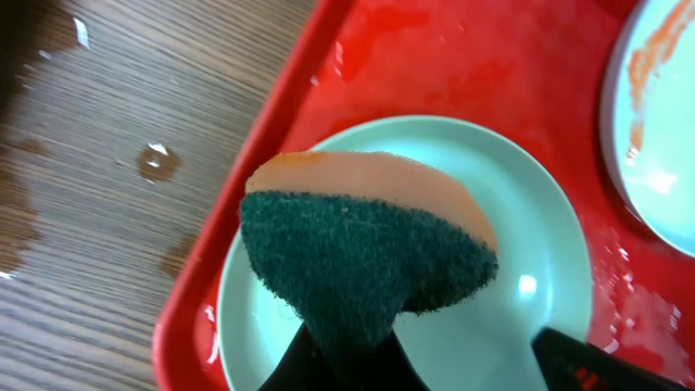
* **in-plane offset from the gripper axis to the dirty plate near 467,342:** right by 6.7 cm; down by 8.7 cm
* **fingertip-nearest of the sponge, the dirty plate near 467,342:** the sponge
